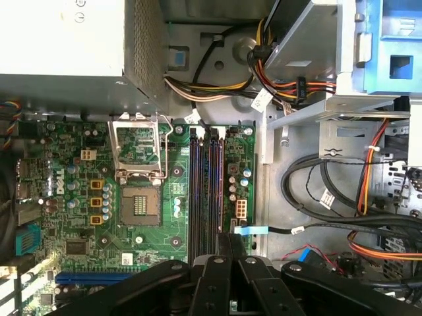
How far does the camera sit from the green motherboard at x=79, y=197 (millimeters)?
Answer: 270 mm.
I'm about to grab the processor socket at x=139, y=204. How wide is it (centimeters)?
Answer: 3.9 cm.
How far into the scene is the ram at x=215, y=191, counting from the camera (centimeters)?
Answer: 26.7 cm.
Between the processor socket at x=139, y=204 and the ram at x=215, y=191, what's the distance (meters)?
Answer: 0.080 m.
